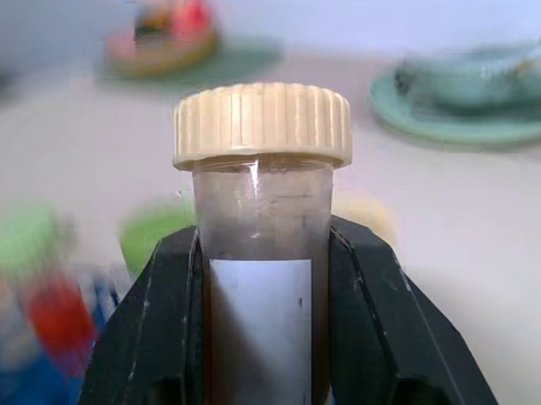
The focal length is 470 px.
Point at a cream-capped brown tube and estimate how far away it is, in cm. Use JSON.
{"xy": [261, 148], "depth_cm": 7.5}
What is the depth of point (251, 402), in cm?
7.7
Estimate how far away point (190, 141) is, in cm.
8.0
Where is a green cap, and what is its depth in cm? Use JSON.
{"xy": [25, 238], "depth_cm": 19.6}
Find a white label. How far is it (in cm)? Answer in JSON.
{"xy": [261, 306], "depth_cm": 7.6}
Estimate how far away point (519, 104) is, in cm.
40.3
